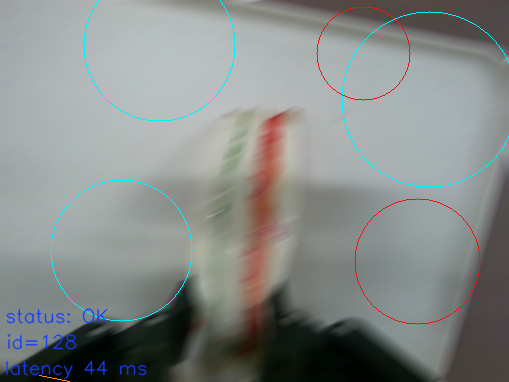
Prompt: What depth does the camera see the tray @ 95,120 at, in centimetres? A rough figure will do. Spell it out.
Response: Nineteen centimetres.

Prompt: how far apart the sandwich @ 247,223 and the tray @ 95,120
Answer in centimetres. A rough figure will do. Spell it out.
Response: Thirteen centimetres.

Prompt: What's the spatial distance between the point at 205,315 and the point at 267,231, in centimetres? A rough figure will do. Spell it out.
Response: Five centimetres.

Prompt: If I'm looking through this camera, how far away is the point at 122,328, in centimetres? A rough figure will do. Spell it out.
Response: Twenty-two centimetres.

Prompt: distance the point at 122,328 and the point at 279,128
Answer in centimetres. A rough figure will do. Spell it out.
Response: Eighteen centimetres.

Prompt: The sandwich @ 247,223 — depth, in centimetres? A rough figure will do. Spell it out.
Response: Fourteen centimetres.

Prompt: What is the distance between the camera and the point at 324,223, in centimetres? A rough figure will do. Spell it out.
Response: Twenty-two centimetres.

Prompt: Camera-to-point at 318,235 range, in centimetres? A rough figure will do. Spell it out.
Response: Twenty-two centimetres.

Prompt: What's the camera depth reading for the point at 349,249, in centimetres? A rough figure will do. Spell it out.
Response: Twenty-two centimetres.

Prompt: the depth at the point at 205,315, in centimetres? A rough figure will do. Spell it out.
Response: Thirteen centimetres.

